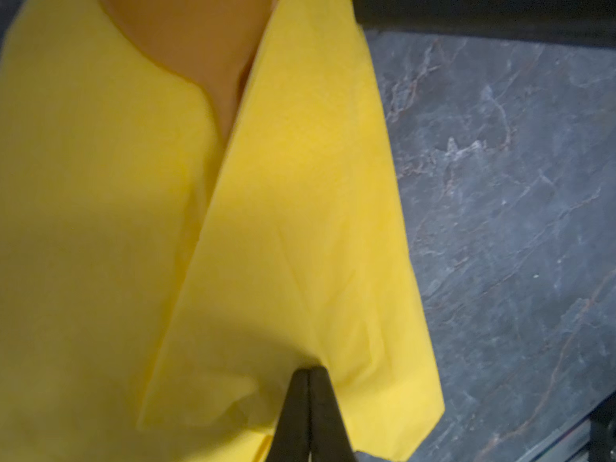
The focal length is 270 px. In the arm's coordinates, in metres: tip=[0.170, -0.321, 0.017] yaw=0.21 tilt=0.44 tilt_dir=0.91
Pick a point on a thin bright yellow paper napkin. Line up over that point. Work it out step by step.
Thin bright yellow paper napkin: pixel (84, 246)
Going straight down, the gripper lands at: (300, 384)
Gap right in the picture ~ -0.058 m
Gap up in the picture ~ 0.051 m
Picture right, in the arm's axes = (cos(yaw), sin(yaw)) = (cos(0.21), sin(0.21)) = (0.978, 0.208)
Picture up, in the arm's axes = (-sin(yaw), cos(yaw)) = (-0.208, 0.978)
Move = gap right * picture right + gap up * picture up = -0.058 * (0.978, 0.208) + 0.051 * (-0.208, 0.978) = (-0.067, 0.038) m
New position = tip + move = (0.170, -0.321) + (-0.067, 0.038) = (0.103, -0.283) m
Length of the move = sqrt((-0.067)**2 + 0.038**2) = 0.077 m
Lined up already (within 0.02 m)? 0.077 >= 0.02, so no
